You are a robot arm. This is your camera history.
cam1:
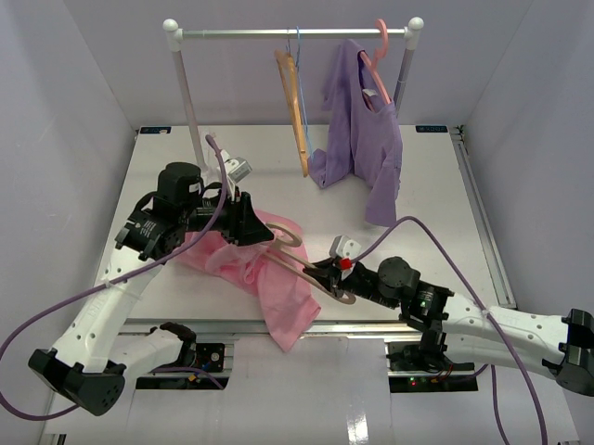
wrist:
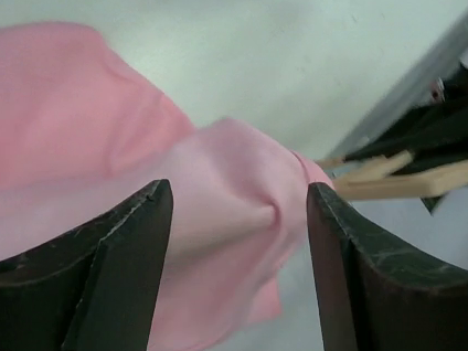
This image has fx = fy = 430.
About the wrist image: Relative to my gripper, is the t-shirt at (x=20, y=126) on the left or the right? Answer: left
